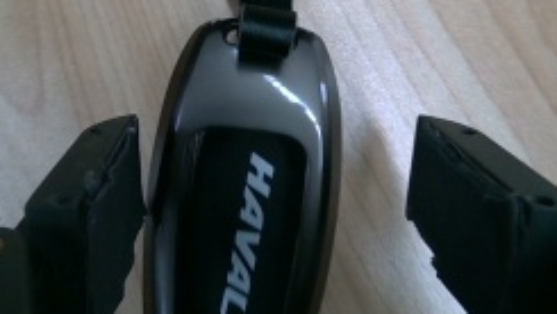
Relative to the camera, the spot at <264, 21> sits at a depth of 4.1 inches.
The vector from the spot at <314, 103> to the spot at <214, 255> has a length of 1.5 inches.
Between the spot at <314, 103> and the spot at <398, 135>, the greater distance from the camera belongs to the spot at <398, 135>.
The distance between the camera and the spot at <267, 30> comes out to 4.1 inches.
In camera coordinates, the spot at <214, 255> has a depth of 4.2 inches.
